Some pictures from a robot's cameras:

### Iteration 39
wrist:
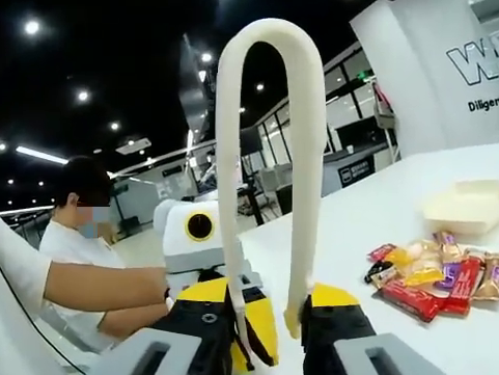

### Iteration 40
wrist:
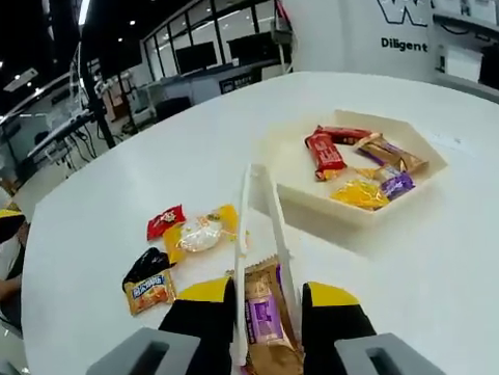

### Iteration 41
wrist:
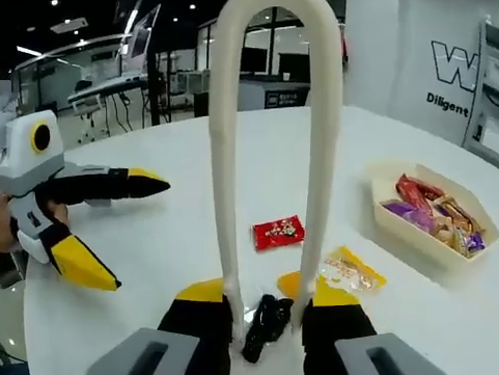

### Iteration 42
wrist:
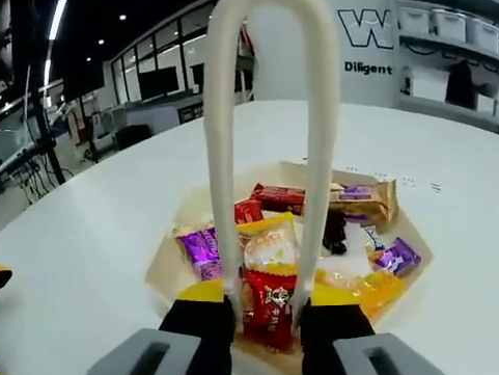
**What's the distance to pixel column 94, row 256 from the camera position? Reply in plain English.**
Looks like 0.198 m.

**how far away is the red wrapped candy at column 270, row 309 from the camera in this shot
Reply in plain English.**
The red wrapped candy at column 270, row 309 sits about 0.098 m away.

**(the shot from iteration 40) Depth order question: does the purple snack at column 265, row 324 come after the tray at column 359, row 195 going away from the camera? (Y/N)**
N

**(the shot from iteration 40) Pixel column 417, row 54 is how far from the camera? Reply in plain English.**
Roughly 1.449 m.

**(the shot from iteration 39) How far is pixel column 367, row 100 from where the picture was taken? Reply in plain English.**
Somewhere near 3.171 m.

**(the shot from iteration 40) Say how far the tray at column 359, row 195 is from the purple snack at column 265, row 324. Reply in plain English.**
roughly 0.114 m

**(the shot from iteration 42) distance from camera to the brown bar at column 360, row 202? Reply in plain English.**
0.171 m from the camera.

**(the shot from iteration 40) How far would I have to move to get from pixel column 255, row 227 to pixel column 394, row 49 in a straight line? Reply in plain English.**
Around 2.569 m.

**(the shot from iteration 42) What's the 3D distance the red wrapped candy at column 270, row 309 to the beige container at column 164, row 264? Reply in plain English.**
My estimate is 0.090 m.

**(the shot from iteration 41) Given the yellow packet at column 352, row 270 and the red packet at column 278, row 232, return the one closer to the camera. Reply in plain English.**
The yellow packet is in front.

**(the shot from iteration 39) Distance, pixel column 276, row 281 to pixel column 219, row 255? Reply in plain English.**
Around 0.189 m, point to point.

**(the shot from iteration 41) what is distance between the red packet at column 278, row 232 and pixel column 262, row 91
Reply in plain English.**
Estimated: 2.090 m.

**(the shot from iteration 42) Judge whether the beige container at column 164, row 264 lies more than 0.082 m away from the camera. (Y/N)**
Y

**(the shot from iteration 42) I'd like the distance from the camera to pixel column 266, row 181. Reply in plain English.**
Maybe 0.254 m.

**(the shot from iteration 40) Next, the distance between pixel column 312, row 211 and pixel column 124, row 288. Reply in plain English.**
Just about 0.176 m.

